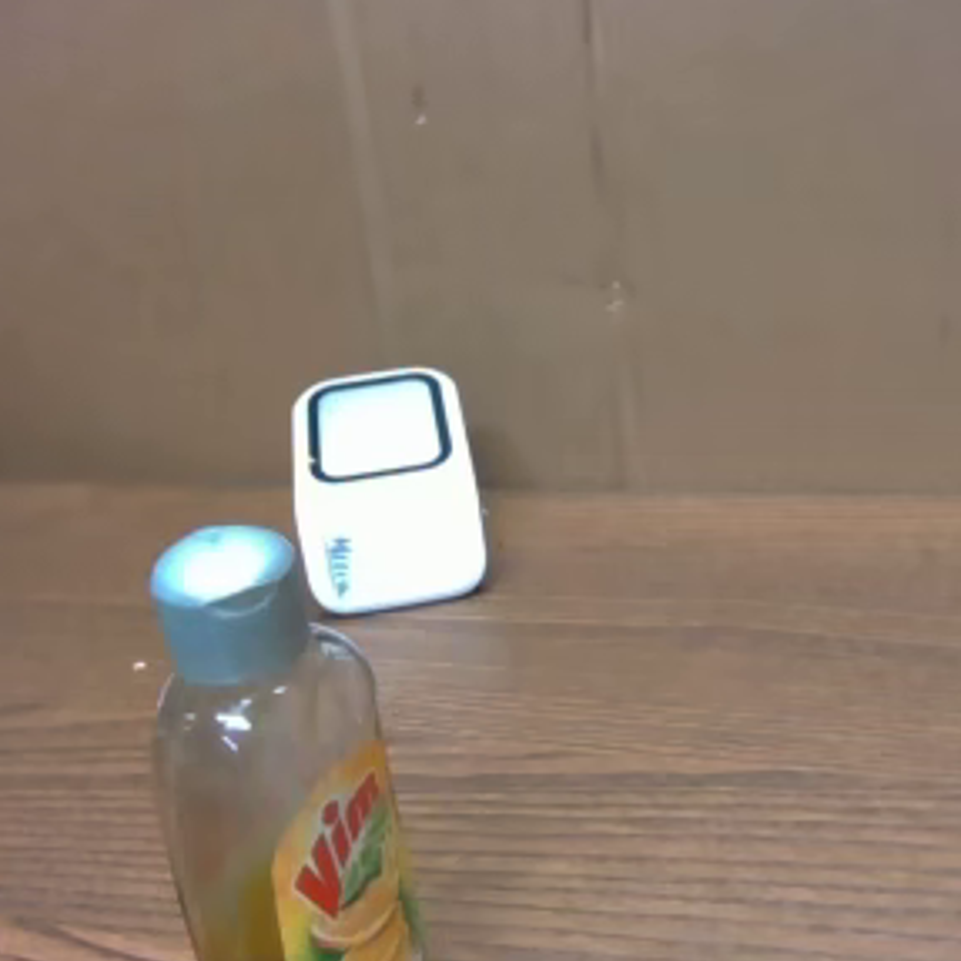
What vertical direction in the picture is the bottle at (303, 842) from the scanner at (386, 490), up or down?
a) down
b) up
a
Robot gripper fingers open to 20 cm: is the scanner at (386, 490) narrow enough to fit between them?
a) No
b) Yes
b
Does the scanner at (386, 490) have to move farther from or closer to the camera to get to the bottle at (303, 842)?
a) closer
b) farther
a
